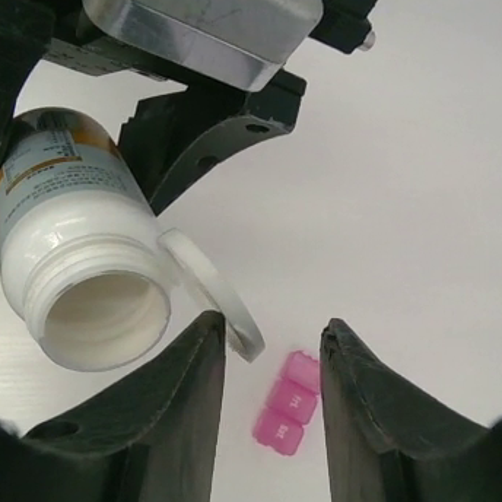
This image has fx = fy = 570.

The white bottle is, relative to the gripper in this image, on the left.
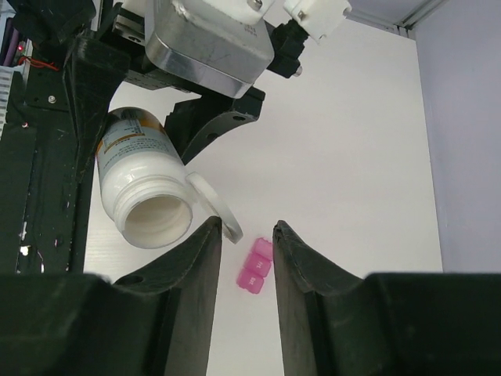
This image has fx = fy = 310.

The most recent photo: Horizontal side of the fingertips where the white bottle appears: left
